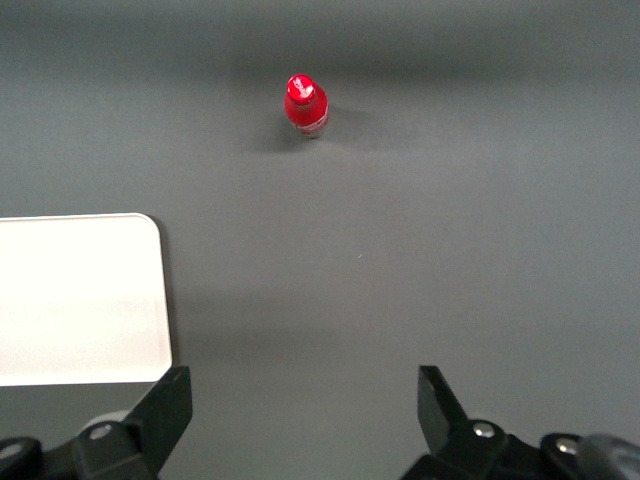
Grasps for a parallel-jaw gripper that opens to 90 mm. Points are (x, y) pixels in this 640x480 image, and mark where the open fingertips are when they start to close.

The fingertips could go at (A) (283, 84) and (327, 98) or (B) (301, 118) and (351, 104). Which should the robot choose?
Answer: A

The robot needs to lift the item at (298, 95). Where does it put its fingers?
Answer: [[278, 109], [329, 97]]

